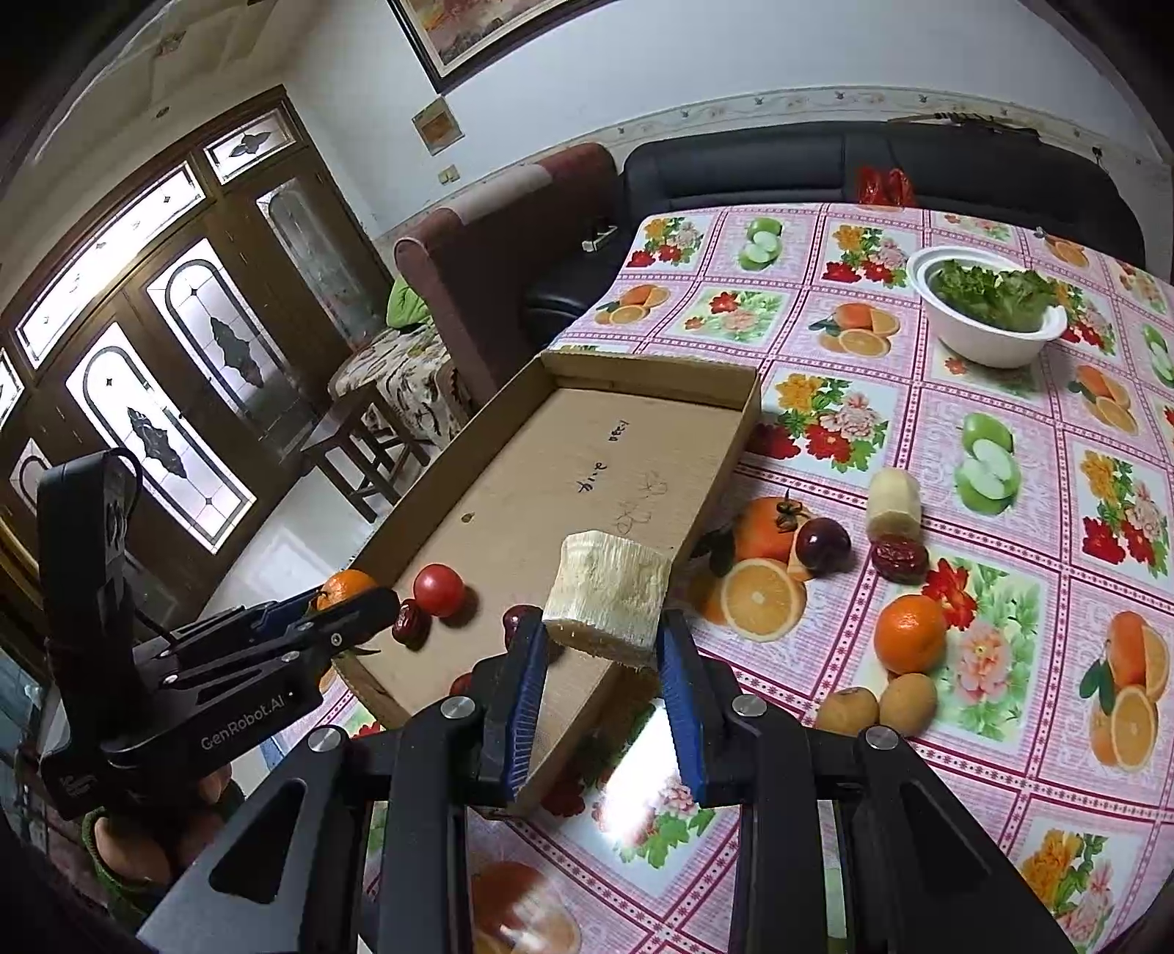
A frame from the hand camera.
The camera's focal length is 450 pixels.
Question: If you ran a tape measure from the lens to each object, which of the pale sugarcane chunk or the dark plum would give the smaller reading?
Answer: the pale sugarcane chunk

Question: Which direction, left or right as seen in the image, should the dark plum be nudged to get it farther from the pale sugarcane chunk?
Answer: right

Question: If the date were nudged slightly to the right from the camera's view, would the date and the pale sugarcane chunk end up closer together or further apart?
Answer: further apart

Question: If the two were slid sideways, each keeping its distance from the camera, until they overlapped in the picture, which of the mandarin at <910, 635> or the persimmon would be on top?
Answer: the mandarin

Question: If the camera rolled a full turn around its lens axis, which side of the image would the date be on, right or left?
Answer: right

